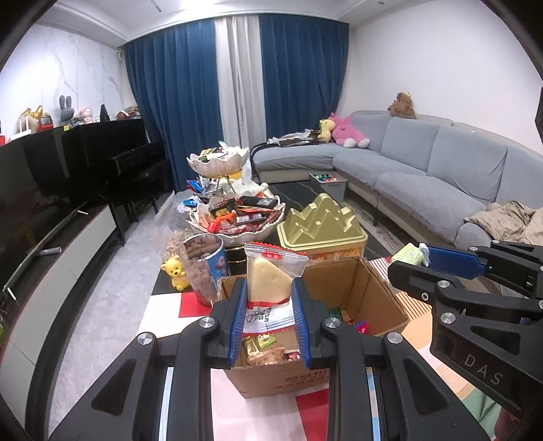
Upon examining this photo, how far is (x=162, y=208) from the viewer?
531 millimetres

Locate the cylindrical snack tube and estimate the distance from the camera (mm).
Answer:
[207, 268], 385 mm

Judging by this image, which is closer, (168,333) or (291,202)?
(168,333)

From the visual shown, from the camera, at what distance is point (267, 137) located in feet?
8.25

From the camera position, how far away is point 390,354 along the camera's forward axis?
0.06 metres

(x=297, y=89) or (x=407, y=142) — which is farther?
(x=297, y=89)

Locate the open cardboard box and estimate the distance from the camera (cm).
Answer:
(370,292), 30.0 cm

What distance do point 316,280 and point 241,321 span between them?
258 mm

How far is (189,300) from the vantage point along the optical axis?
458 mm

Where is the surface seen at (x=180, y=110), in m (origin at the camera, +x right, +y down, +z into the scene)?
(-1.082, -1.474, 2.080)

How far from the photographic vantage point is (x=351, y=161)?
1.56 metres

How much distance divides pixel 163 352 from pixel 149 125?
2.94 metres

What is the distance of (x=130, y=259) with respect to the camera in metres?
1.30

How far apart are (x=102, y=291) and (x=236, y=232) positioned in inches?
46.65

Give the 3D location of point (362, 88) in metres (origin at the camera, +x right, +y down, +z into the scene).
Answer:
(1.290, -1.974, 2.190)

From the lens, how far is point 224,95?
2.12 meters

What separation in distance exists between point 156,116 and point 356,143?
2.43 m

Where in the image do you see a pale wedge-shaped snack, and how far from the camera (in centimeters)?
(270, 283), 11.9 centimeters

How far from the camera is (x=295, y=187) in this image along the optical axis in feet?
3.51

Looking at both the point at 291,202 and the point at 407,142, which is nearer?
the point at 291,202
